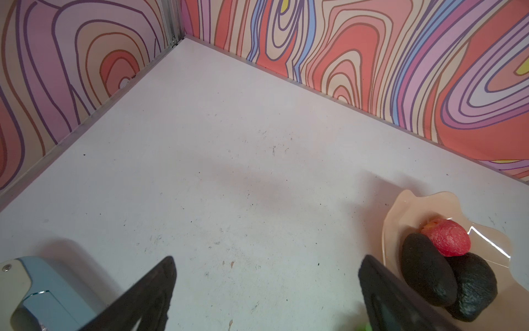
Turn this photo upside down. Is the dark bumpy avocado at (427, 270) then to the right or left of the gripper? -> Left.
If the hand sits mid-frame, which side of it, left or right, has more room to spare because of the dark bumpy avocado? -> Left.
